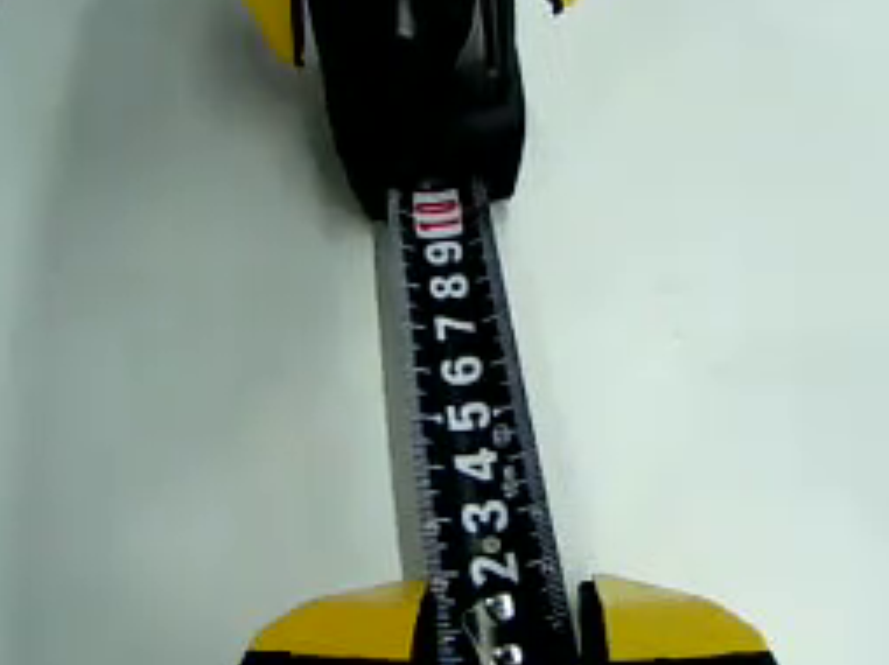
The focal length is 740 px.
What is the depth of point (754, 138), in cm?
19.7
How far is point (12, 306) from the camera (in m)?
0.172
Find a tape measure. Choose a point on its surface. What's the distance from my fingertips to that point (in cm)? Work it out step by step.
Where the fingertips would meet: at (509, 575), depth ~ 12.5 cm
Tape measure: at (477, 477), depth ~ 13.2 cm
Forward = object depth - fingertip depth = 13.2 - 12.5 = 0.7 cm
Right of the fingertips ~ -0.6 cm
Down from the fingertips ~ -1.7 cm
Straight-line distance = sqrt(forward**2 + right**2 + down**2) = sqrt(0.7**2 + (-0.6)**2 + (-1.7)**2) = 1.9 cm
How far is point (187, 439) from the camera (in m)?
0.150
